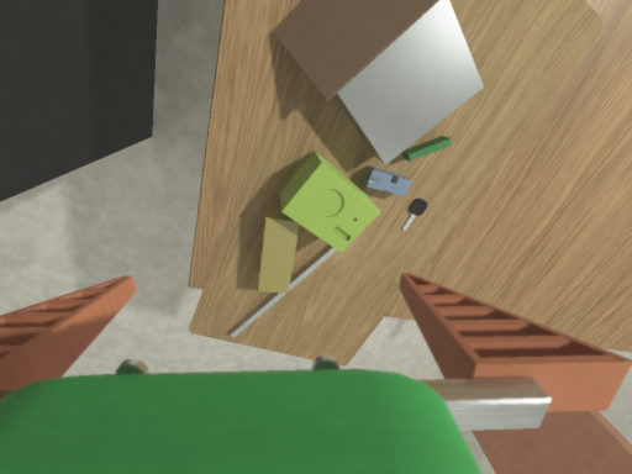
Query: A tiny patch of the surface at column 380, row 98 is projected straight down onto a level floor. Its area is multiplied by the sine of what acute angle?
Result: 90°.
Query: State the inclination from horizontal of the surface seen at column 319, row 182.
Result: 0°.
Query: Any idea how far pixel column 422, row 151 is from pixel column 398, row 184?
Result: 50 mm.
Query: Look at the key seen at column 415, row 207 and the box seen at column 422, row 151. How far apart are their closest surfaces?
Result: 66 mm.
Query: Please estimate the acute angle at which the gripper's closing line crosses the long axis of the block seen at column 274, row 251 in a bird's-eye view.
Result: 80°.
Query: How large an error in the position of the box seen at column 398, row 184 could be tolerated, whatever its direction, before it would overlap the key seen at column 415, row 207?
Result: 30 mm.
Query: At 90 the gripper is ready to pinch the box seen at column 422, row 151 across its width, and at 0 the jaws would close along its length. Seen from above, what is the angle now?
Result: 20°.
